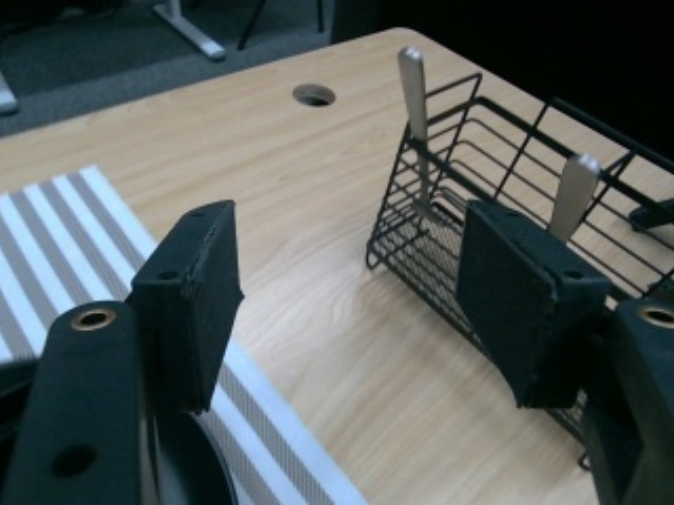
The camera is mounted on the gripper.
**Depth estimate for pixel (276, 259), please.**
357 mm.

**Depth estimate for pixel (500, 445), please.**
285 mm.

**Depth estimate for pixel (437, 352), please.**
322 mm.

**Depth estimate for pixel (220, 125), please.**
461 mm.

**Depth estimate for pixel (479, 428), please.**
291 mm.

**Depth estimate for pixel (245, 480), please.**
250 mm.

